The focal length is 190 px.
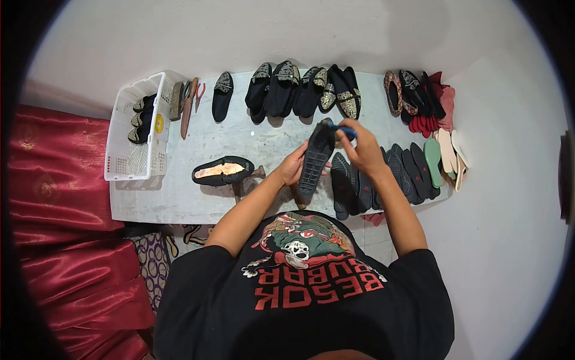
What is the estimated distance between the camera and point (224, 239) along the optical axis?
0.375 metres

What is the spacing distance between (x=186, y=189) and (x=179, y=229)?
0.928 meters

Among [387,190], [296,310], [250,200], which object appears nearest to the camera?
[296,310]

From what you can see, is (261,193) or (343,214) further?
(343,214)

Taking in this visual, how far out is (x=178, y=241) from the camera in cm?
133.8

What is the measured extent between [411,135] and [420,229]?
615 mm

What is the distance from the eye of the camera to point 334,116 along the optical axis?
0.748 m

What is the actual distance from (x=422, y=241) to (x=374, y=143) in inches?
10.05

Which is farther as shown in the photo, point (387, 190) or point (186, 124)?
point (186, 124)

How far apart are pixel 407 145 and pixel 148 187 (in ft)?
4.092

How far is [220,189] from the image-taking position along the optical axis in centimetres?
70.8

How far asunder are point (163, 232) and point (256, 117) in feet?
4.479

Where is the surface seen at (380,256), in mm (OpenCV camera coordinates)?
(784, 698, 1397)

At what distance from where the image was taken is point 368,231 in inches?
58.01

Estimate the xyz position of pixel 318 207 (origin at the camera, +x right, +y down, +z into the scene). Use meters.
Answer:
(0.103, 0.116, 0.726)

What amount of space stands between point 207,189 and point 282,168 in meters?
0.399

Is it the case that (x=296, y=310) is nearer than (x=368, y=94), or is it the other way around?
(x=296, y=310)

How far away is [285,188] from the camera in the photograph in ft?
2.353

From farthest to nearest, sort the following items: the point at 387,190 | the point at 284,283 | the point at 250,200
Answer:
1. the point at 250,200
2. the point at 387,190
3. the point at 284,283

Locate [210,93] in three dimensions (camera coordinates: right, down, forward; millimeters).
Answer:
(-373, -382, 718)

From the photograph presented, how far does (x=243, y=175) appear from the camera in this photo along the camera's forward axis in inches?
20.63

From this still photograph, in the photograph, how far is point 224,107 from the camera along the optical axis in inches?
28.03

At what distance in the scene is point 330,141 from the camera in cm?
50.0
